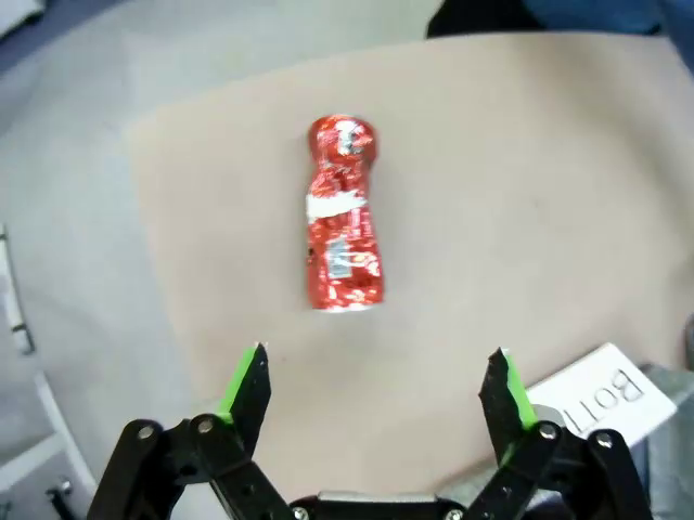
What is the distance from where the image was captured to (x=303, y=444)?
25.6 centimetres

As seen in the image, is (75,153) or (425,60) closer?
(425,60)

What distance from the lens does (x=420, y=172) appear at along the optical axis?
275mm

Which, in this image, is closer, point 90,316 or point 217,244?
point 217,244

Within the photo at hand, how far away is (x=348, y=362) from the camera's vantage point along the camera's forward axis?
0.263 m

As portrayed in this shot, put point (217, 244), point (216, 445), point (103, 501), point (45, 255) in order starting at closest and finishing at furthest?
1. point (103, 501)
2. point (216, 445)
3. point (217, 244)
4. point (45, 255)

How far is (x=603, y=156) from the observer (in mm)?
296

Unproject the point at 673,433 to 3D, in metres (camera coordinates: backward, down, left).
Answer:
(-0.309, 0.173, -0.358)

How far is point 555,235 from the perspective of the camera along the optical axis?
0.923 ft

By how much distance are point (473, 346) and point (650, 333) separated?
0.619ft

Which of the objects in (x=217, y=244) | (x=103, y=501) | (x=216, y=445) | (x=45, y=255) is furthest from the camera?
(x=45, y=255)

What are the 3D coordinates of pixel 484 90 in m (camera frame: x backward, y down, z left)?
(-0.280, -0.154, -0.104)

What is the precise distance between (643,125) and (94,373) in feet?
3.316

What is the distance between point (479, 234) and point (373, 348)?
0.370 ft

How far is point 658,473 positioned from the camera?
0.304 metres

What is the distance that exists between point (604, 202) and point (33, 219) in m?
1.056

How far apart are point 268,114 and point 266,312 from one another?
0.467 ft

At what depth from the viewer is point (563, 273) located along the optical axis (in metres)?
0.281

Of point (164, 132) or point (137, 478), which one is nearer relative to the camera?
point (137, 478)

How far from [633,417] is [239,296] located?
27.8 centimetres

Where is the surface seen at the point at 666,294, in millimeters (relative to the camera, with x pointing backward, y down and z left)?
(-296, 14, -302)

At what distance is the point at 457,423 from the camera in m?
0.267

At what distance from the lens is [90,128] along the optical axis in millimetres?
721
